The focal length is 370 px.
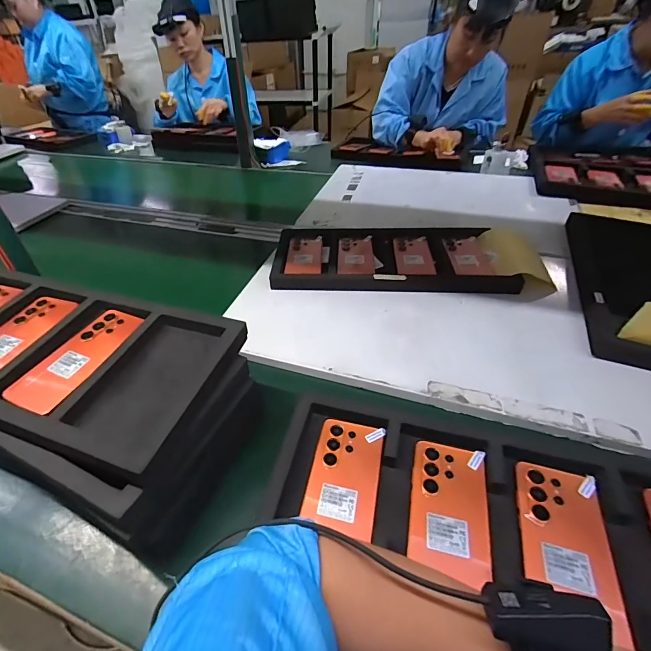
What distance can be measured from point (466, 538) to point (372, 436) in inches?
5.54

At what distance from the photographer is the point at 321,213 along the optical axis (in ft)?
3.36

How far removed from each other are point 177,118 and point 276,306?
5.297ft

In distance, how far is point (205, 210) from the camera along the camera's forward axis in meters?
2.07

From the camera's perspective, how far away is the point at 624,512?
0.41 meters

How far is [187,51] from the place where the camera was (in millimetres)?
1741

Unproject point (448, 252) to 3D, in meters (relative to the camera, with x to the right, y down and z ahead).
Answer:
(0.270, -0.165, 0.861)

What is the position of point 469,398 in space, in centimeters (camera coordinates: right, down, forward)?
(20.3, 10.4, 56.2)

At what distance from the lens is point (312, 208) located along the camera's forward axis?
1.03m

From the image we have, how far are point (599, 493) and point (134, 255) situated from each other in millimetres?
2449

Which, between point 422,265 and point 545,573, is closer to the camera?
point 545,573

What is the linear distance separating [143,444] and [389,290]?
52.7 cm

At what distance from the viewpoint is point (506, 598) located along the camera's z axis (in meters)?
0.27

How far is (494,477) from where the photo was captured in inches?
17.39

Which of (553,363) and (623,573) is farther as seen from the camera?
(553,363)

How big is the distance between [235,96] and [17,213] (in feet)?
3.38

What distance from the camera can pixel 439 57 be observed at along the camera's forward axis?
1520 mm

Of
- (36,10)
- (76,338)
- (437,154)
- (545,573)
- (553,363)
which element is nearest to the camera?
(545,573)

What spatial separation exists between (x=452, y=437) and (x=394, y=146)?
1371 mm

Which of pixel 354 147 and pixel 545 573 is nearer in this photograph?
pixel 545 573

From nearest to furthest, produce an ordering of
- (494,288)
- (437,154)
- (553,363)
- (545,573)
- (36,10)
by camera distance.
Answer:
(545,573) → (553,363) → (494,288) → (437,154) → (36,10)

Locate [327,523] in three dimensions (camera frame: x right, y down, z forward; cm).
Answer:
(0.0, 21.1, 40.4)

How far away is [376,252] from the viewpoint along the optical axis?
0.87m
